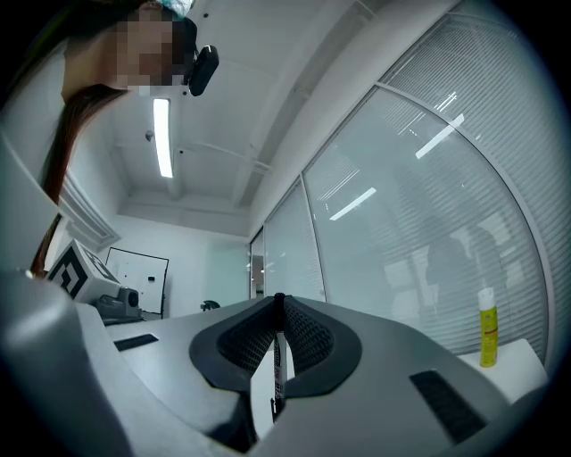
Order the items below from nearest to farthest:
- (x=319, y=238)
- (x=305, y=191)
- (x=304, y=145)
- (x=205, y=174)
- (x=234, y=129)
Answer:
(x=319, y=238) < (x=305, y=191) < (x=304, y=145) < (x=234, y=129) < (x=205, y=174)

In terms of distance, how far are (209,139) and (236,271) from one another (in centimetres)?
241.2

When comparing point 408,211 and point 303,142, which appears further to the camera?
point 303,142

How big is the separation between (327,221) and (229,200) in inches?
111.65

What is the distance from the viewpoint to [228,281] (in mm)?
2290

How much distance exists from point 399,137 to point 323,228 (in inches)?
30.15

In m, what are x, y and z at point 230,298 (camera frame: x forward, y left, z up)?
(2.161, 0.988, -1.261)

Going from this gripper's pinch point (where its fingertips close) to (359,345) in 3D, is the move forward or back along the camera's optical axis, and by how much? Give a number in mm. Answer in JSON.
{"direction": "back", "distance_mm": 56}

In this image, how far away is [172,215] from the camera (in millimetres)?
2343

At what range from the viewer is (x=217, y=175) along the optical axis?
2492 mm

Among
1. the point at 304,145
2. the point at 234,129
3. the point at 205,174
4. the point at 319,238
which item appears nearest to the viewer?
the point at 319,238

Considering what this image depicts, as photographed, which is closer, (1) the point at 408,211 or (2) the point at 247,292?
(1) the point at 408,211

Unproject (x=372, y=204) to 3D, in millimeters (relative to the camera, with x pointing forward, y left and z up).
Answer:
(664, -477, 129)

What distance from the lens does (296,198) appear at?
4.695 feet

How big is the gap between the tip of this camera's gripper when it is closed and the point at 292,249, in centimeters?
121.1

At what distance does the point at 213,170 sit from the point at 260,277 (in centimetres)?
232.7

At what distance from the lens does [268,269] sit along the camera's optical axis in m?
1.712

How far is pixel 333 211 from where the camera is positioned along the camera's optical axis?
929mm

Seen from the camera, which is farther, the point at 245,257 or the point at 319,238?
the point at 245,257

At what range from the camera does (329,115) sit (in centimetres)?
108.3

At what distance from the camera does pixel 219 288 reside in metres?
2.163

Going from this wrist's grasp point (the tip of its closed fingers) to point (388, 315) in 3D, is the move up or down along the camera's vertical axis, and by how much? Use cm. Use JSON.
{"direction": "down", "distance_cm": 34.5}

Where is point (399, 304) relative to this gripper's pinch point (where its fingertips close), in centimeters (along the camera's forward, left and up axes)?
(33.1, -50.1, -28.1)

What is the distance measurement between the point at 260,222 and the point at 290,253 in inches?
45.01

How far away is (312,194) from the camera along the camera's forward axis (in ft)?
3.893

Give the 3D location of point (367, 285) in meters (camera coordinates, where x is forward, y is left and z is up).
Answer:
(0.605, -0.419, -0.294)

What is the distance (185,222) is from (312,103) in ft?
10.054
